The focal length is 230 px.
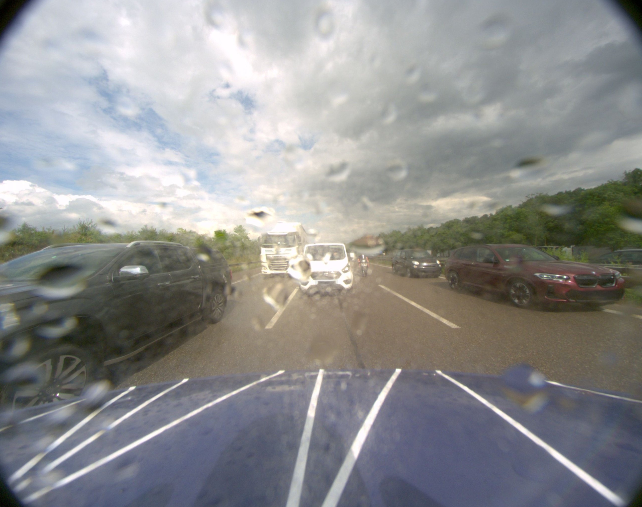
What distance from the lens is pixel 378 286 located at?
1072 cm

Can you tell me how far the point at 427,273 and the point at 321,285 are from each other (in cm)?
696

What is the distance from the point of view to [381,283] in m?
12.0

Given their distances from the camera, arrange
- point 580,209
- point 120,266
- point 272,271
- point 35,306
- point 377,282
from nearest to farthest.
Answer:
point 35,306 < point 120,266 < point 377,282 < point 272,271 < point 580,209

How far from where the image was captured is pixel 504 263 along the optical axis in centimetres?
751

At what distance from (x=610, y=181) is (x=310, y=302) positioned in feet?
317

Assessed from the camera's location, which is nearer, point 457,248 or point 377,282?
point 377,282

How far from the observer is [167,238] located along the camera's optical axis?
26.4m

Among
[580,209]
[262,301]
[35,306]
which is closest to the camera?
[35,306]

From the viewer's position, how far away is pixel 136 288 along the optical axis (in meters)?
2.77

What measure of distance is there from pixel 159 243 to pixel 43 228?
9.51 metres

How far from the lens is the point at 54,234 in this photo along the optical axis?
51.1ft

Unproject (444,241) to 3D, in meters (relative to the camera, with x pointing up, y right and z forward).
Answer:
(3.56, 36.22, 66.73)

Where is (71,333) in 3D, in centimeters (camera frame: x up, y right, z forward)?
(-77, -242, 220)

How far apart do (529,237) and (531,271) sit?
184ft

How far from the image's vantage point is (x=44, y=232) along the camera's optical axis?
16.0 m

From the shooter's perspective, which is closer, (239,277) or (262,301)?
(262,301)

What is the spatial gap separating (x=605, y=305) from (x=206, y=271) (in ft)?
28.1

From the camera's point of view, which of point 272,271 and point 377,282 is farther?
point 272,271

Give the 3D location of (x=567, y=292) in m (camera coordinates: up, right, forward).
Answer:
(-0.84, 5.25, 4.80)

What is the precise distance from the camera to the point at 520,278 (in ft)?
18.5

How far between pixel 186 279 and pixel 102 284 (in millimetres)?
1602

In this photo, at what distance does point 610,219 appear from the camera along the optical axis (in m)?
30.6
